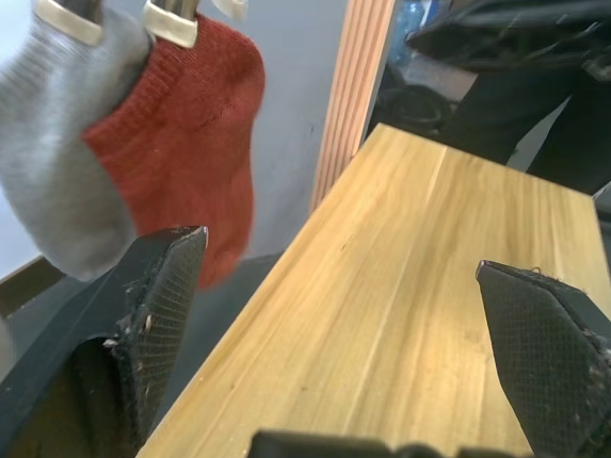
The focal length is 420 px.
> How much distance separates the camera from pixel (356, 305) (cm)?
About 33.8 centimeters.
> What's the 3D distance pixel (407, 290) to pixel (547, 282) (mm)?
About 278 millimeters.
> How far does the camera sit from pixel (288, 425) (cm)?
About 26.4 centimeters.
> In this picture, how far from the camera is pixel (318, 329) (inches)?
About 12.5 inches.
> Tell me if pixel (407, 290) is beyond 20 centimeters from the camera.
Yes.
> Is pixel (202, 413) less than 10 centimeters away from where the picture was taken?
No.
